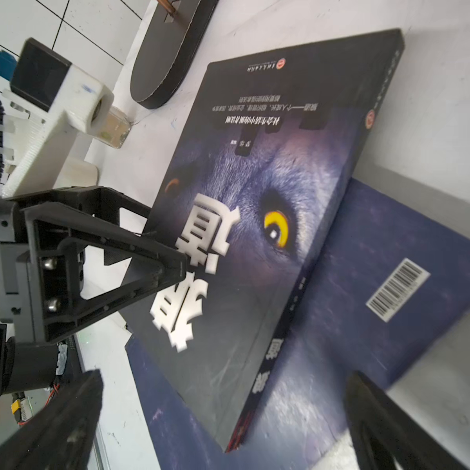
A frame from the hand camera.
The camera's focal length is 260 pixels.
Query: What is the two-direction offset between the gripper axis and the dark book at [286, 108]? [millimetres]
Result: 36 right, 81 up
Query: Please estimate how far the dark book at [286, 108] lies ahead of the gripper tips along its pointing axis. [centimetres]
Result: 11
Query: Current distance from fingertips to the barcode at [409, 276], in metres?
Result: 0.09
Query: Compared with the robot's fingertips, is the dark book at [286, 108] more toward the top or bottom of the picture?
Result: top
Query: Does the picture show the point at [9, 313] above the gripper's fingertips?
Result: yes
